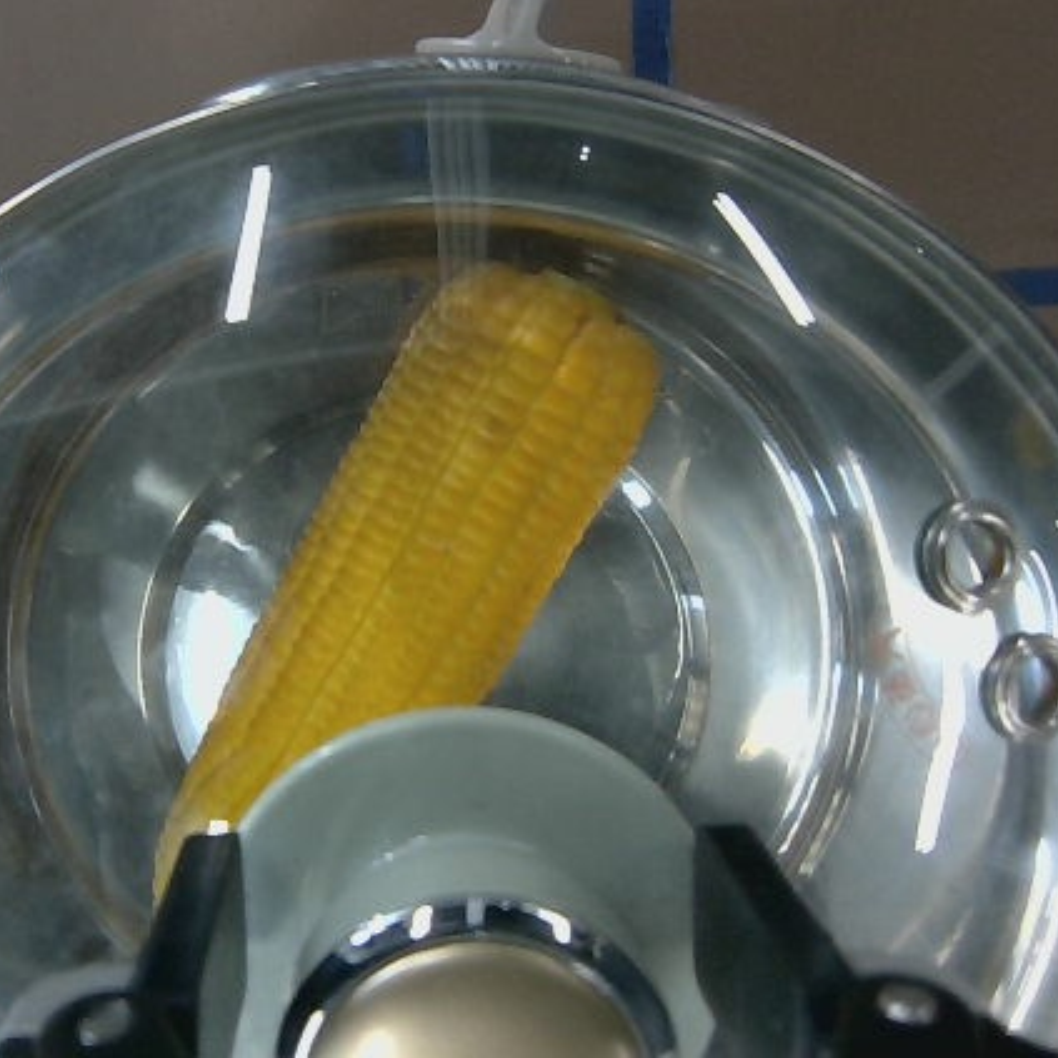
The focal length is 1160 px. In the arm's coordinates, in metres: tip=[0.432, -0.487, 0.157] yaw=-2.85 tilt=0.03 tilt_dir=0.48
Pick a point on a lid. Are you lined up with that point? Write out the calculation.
Lid: pixel (859, 606)
Where the gripper would land: (466, 884)
Offset right in the image: about 0.088 m
Offset up in the image: about 0.018 m
Image right, in the arm's axes = (cos(yaw), sin(yaw)) = (cos(-2.85), sin(-2.85)) = (-0.958, -0.287)
Image up, in the arm's axes = (-sin(yaw), cos(yaw)) = (0.287, -0.958)
Move = offset right * image right + offset up * image up = 0.088 * (-0.958, -0.287) + 0.018 * (0.287, -0.958) = (-0.079, -0.042) m
Goal = tip + move = (0.432, -0.487) + (-0.079, -0.042) = (0.353, -0.529) m
Distance to move = sqrt((-0.079)^2 + (-0.042)^2) = 0.089 m
Lined up (within 0.02 m)? 0.089 >= 0.02, so no
